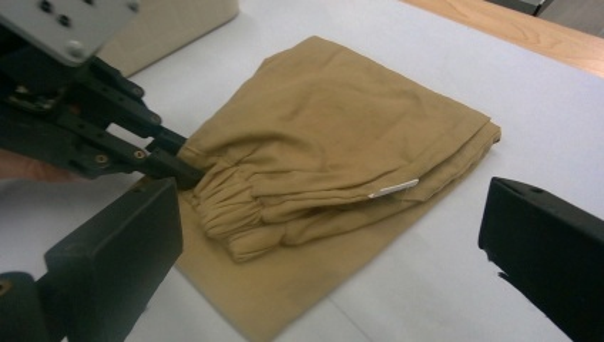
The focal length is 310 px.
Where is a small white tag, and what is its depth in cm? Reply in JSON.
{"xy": [412, 183], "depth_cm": 18.7}
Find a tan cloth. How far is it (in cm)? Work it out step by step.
Position in the image: (329, 131)
Opposite edges: (198, 285), (404, 78)
Size in pixels = sqrt((404 - 198)^2 + (285 - 78)^2) = 292 px
Real size: about 21.6 cm
Depth = focal length * real size / size in pixels = 310 * 21.6 / 292 = 22.9 cm
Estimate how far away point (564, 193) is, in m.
0.21
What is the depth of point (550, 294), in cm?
7.2
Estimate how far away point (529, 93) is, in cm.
25.9
